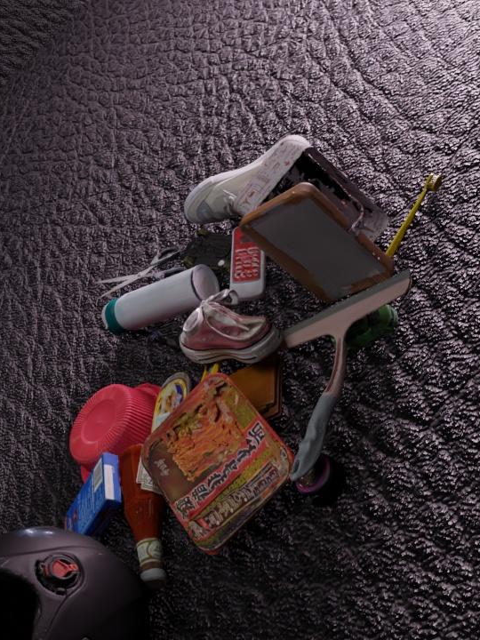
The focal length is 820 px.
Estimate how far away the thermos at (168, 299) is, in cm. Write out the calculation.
Edges: (104, 324), (217, 280)
Physical size parallel to the image plane ≈ 20.5 cm
Size in the image = √((217 - 104)² + (324 - 280)²) = 121 px
Distance from the camera = focal length · physical size / size in the image = 820 · 20.5 / 121 = 138.9 cm
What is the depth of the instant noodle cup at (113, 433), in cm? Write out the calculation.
Edges: (69, 448), (159, 390)
Physical size parallel to the image plane ≈ 16.5 cm
Size in the image = √((159 - 69)² + (448 - 390)²) = 107 px
Distance from the camera = focal length · physical size / size in the image = 820 · 16.5 / 107 = 126.4 cm
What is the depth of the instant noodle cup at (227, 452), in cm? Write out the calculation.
Edges: (168, 506), (260, 414)
Physical size parallel to the image plane ≈ 16.3 cm
Size in the image = √((260 - 168)² + (506 - 414)²) = 130 px
Distance from the camera = focal length · physical size / size in the image = 820 · 16.3 / 130 = 102.8 cm
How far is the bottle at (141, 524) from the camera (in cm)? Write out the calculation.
Edges: (136, 445), (154, 589)
Physical size parallel to the image plane ≈ 19.7 cm
Size in the image = √((154 - 136)² + (589 - 445)²) = 145 px
Distance from the camera = focal length · physical size / size in the image = 820 · 19.7 / 145 = 111.4 cm
